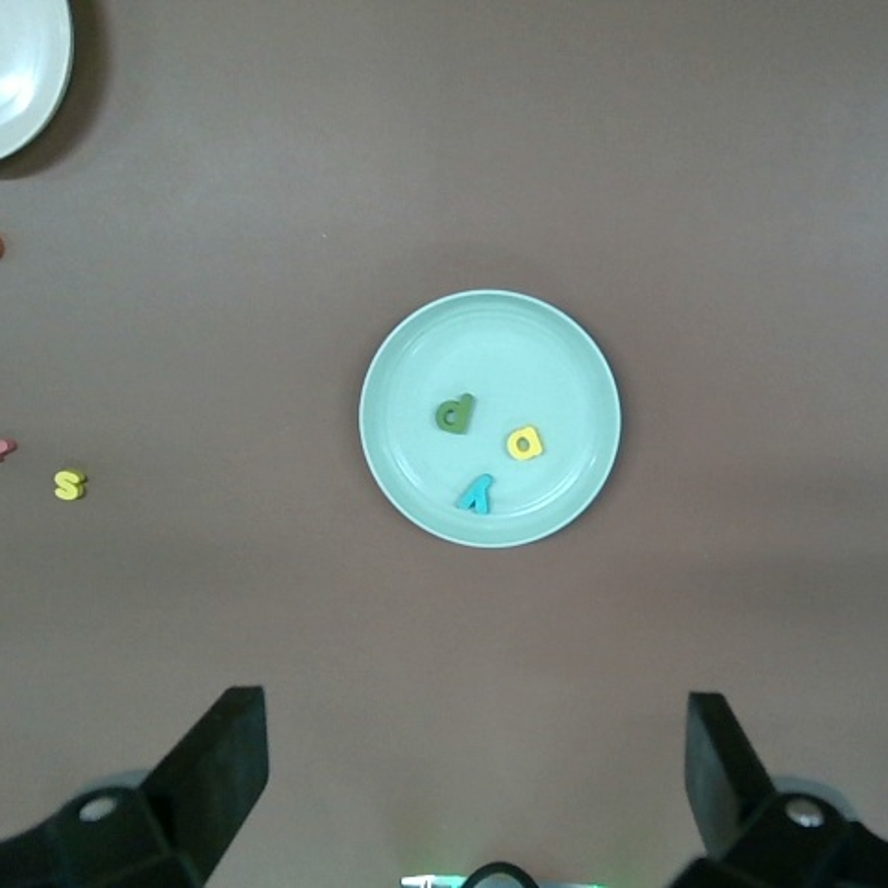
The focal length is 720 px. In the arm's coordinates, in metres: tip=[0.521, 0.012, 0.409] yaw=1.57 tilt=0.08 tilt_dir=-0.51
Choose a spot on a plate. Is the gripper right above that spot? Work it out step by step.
Plate: at (539, 420)
Where the gripper would land: (531, 426)
Gap right in the image ~ 0.007 m
Gap up in the image ~ 0.004 m
Image right, in the arm's axes = (cos(yaw), sin(yaw)) = (cos(1.57), sin(1.57)) = (0.001, 1.000)
Image up, in the arm's axes = (-sin(yaw), cos(yaw)) = (-1.000, 0.001)
Move = gap right * image right + gap up * image up = 0.007 * (0.001, 1.000) + 0.004 * (-1.000, 0.001) = (-0.004, 0.007) m
Goal = tip + move = (0.521, 0.012) + (-0.004, 0.007) = (0.517, 0.019) m
Length of the move = sqrt((-0.004)**2 + 0.007**2) = 0.008 m
Lined up (within 0.02 m)? 0.008 < 0.02, so yes
